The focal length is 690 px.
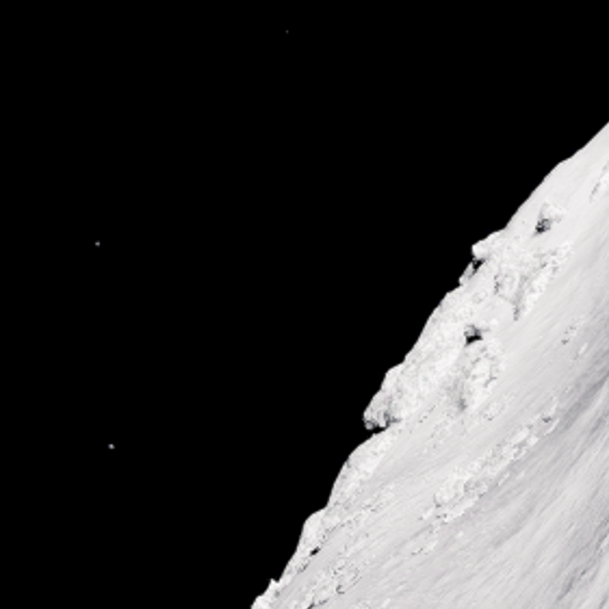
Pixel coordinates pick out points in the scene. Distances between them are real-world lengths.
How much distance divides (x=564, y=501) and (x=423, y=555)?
383 inches

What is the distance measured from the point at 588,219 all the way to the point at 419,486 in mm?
40919

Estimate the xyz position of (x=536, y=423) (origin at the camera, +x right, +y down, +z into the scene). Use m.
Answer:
(13.39, 7.01, 39.10)

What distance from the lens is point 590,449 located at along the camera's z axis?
90.0ft

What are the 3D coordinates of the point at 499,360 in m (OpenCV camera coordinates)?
(17.35, 5.38, 61.41)

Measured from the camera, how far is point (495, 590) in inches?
938

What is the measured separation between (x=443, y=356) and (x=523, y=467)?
45.5 metres

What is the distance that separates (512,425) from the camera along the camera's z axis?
4375 cm

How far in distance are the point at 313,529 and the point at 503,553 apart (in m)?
40.9

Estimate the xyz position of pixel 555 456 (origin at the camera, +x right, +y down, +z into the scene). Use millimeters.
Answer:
(11552, 7034, 30800)

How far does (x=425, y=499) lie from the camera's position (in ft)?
141

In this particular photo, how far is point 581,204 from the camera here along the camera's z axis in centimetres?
8002

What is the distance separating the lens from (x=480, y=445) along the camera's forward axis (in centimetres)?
4615

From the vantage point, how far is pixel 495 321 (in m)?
73.3

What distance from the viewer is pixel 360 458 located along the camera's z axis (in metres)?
74.8

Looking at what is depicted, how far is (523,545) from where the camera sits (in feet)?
82.9

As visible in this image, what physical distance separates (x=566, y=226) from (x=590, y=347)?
123 feet
